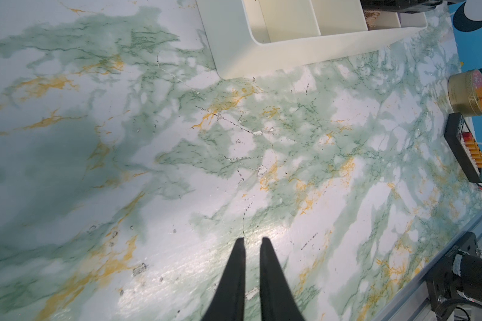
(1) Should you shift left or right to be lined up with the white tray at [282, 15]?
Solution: I'd say right.
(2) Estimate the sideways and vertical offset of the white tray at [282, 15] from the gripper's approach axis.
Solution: It's 3.5 centimeters right and 9.3 centimeters up.
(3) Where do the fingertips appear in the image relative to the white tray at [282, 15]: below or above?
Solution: In the image, the fingertips are below the white tray at [282, 15].
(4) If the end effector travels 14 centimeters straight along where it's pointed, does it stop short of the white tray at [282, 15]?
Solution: Yes
